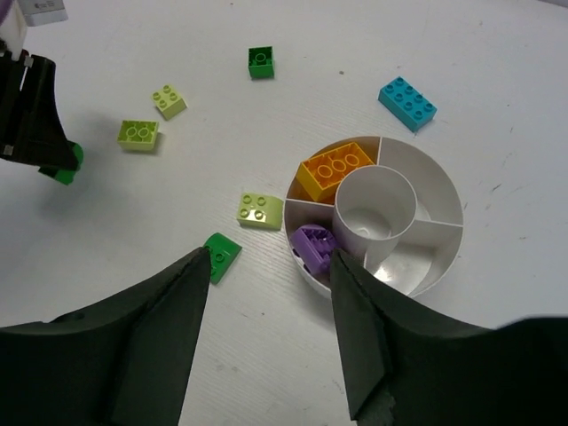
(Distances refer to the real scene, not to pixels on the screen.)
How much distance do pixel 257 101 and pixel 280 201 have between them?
148mm

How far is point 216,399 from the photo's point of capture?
0.34 metres

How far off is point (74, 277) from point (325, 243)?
0.30 m

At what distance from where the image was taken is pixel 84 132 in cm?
45.9

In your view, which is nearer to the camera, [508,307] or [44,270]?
[508,307]

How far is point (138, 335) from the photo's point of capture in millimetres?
77

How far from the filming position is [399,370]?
63mm

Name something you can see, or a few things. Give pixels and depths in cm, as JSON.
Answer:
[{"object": "white bowl", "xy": [444, 191], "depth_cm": 30.6}, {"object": "purple lego", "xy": [315, 244], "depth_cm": 27.4}, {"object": "orange lego", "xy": [335, 169], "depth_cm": 29.8}]

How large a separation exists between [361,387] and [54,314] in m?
0.40

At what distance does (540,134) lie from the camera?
399 mm

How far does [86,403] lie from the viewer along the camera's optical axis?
62 millimetres

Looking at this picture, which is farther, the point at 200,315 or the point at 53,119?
the point at 53,119

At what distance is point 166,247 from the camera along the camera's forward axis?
39.4cm

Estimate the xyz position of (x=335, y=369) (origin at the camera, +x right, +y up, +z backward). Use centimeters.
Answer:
(5.0, -14.7, -33.6)

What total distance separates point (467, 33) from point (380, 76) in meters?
0.14

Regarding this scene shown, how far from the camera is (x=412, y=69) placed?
444 mm

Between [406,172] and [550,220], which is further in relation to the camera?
[550,220]

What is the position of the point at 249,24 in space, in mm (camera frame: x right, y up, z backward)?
(-50, 278, -495)
